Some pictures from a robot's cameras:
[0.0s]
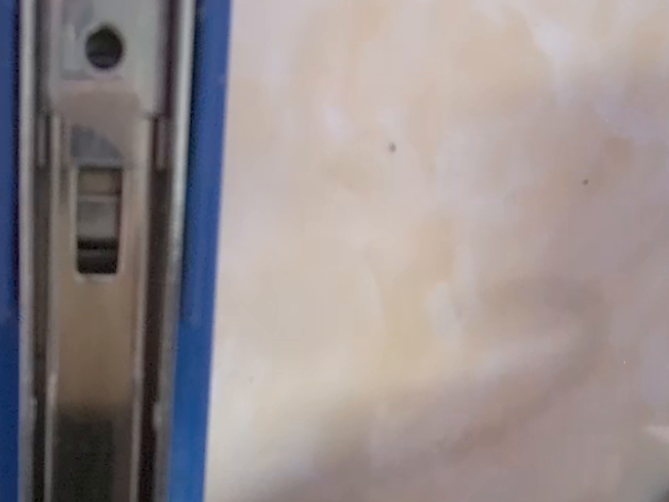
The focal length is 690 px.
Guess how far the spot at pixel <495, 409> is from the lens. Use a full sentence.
In camera coordinates, the spot at pixel <495, 409> has a depth of 17.6 cm.
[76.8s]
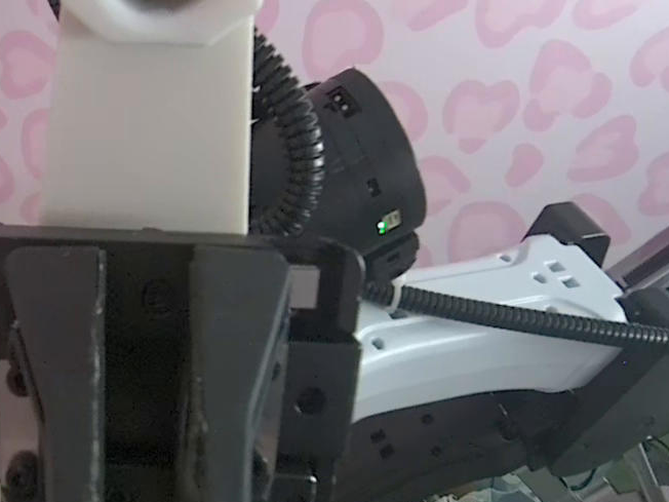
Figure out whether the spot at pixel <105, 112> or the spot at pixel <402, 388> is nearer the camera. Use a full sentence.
Of the spot at pixel <402, 388> and the spot at pixel <105, 112>, the camera is closer to the spot at pixel <105, 112>.
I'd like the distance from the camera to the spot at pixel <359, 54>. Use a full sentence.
The spot at pixel <359, 54> has a depth from the camera of 68.0 cm.
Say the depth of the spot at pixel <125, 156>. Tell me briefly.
The spot at pixel <125, 156> sits 15.0 cm from the camera.
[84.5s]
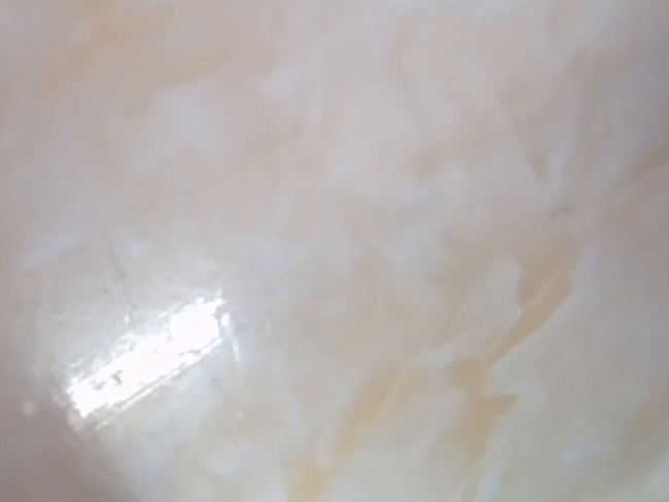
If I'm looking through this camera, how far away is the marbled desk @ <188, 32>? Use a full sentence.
From the viewpoint of this photo, the marbled desk @ <188, 32> is 9.1 cm away.
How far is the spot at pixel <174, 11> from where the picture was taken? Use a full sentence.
Looking through the camera, the spot at pixel <174, 11> is about 9.0 cm away.
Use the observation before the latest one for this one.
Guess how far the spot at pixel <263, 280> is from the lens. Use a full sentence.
From where the picture was taken, the spot at pixel <263, 280> is about 14.0 cm away.
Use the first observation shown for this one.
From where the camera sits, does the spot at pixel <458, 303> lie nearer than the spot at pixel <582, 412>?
yep
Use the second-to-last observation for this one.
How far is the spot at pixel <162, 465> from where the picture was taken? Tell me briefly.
The depth of the spot at pixel <162, 465> is 15.4 cm.
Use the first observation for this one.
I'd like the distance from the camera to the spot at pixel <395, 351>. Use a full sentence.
The camera's distance to the spot at pixel <395, 351> comes out to 15.0 cm.
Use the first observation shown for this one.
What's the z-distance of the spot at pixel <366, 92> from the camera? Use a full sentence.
The spot at pixel <366, 92> is at a depth of 12.8 cm.
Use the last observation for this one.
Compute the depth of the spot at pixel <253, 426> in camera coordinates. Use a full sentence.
The distance between the lens and the spot at pixel <253, 426> is 11.2 cm.
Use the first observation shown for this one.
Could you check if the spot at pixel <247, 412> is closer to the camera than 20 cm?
yep
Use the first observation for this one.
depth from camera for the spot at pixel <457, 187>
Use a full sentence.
Seen from the camera, the spot at pixel <457, 187> lies at a depth of 14.8 cm.
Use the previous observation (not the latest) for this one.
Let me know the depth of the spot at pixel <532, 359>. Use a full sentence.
In camera coordinates, the spot at pixel <532, 359> has a depth of 36.1 cm.
